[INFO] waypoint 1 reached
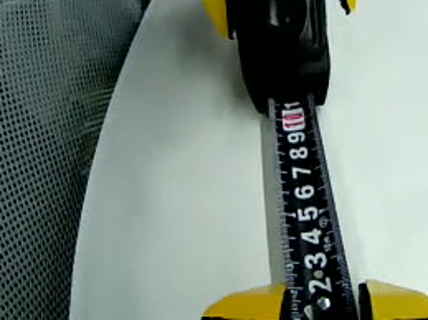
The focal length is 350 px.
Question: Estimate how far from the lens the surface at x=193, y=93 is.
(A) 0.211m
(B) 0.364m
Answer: A

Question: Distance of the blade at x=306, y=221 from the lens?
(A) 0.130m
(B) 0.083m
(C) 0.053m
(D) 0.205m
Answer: A

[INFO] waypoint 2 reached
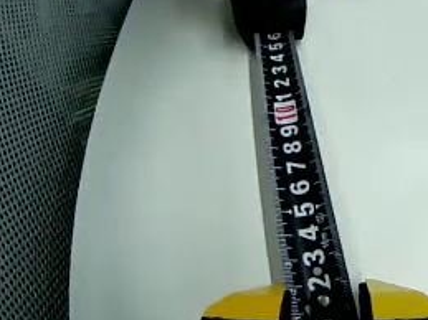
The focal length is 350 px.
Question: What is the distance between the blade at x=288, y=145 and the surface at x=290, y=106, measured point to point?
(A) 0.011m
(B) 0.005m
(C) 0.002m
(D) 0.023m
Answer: D

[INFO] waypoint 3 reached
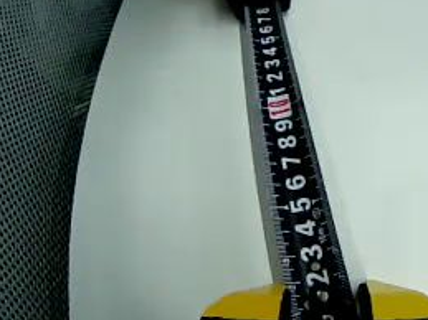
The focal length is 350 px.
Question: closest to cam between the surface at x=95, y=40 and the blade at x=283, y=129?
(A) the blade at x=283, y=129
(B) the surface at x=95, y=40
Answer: A

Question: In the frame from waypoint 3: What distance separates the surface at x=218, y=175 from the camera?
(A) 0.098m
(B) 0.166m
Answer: B

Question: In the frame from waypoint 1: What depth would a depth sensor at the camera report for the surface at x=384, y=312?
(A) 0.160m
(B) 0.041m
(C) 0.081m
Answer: C

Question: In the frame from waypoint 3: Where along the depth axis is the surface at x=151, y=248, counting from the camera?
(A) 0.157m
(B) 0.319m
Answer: A

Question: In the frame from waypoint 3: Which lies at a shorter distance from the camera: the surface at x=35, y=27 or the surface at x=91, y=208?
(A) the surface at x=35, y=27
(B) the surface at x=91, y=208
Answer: B

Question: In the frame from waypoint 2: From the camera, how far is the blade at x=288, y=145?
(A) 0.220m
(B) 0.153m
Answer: B

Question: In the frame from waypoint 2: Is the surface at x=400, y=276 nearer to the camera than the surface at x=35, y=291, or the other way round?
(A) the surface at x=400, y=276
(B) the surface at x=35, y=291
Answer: A

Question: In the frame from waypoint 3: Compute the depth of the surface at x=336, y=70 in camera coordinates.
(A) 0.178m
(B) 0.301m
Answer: A

